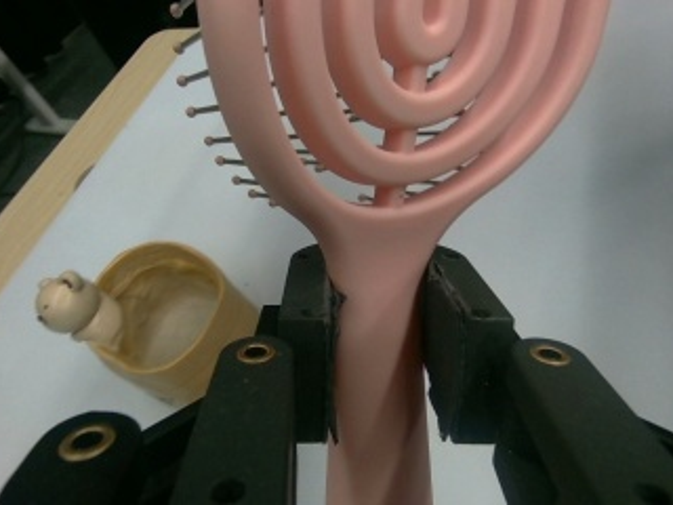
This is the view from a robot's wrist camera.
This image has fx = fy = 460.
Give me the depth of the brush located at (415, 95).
7.3 cm
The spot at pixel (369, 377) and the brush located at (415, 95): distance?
5.3 cm
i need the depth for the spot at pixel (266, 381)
6.5 cm
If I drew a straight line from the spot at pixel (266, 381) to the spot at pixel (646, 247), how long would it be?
28.3 cm
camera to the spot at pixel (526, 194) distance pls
30.7 cm
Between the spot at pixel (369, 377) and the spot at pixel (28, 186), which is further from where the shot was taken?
the spot at pixel (28, 186)
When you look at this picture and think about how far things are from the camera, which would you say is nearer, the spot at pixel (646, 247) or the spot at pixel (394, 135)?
the spot at pixel (394, 135)
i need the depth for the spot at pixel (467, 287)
8.5 cm
